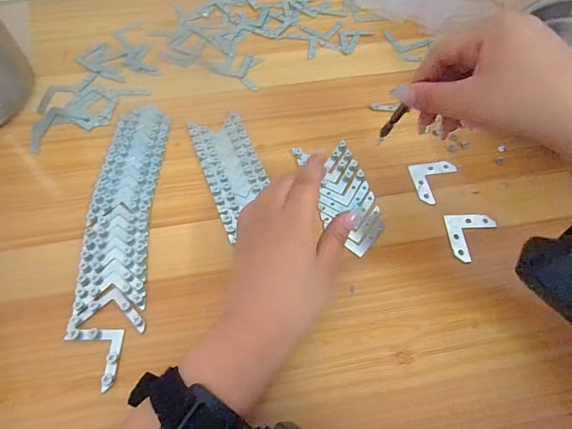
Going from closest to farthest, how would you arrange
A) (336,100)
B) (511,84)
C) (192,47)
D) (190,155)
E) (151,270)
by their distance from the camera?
(511,84) < (151,270) < (190,155) < (336,100) < (192,47)

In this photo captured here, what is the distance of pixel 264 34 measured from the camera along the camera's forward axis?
46.3 centimetres

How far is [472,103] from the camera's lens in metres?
0.237

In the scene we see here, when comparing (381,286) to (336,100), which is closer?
(381,286)

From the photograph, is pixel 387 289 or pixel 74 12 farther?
pixel 74 12

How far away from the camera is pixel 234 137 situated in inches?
15.03

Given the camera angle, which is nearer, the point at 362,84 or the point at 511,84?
the point at 511,84

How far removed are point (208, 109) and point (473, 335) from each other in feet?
1.037

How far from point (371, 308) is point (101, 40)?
42.8 cm

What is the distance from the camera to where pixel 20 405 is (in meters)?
0.260

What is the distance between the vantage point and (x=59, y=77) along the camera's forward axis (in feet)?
1.385

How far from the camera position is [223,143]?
14.89 inches

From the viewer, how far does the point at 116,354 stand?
27.8cm

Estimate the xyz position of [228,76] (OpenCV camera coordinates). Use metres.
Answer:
(-0.063, -0.151, 0.425)

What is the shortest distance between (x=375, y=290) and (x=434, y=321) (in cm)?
4.9

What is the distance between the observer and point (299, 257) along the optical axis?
250mm

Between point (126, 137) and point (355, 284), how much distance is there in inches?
10.19

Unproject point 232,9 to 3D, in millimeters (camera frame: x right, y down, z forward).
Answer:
(-68, -257, 485)

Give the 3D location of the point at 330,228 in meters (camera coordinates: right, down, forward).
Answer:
(0.032, 0.010, 0.279)

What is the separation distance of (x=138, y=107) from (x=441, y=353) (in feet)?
1.183

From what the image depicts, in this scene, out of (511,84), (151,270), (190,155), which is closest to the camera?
(511,84)

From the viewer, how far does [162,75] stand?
427mm

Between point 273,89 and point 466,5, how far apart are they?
0.935ft
